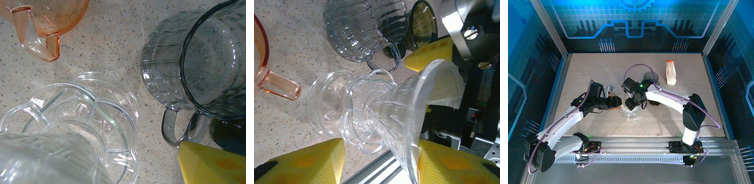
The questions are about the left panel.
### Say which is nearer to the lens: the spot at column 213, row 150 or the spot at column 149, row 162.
spot at column 213, row 150

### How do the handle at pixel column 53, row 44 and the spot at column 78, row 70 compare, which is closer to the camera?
handle at pixel column 53, row 44

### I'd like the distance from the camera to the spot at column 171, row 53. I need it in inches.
4.5

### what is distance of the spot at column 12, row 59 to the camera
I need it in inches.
7.4

